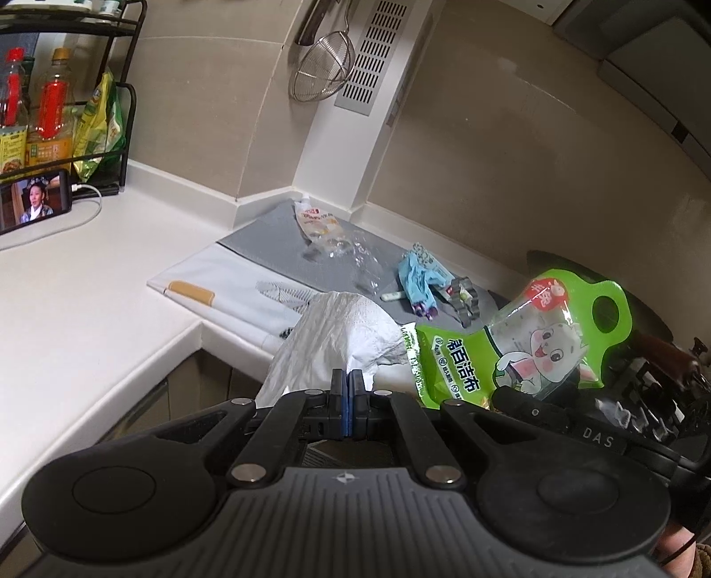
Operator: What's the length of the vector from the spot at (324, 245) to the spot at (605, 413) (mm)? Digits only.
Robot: 596
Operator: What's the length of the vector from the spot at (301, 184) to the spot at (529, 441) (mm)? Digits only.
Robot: 722
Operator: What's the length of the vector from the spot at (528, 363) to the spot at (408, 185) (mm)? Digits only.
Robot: 646
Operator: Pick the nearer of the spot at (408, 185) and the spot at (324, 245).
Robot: spot at (324, 245)
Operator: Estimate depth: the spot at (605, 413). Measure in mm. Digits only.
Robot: 441
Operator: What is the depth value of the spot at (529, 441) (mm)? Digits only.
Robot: 68
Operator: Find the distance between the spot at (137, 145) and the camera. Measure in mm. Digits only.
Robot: 518
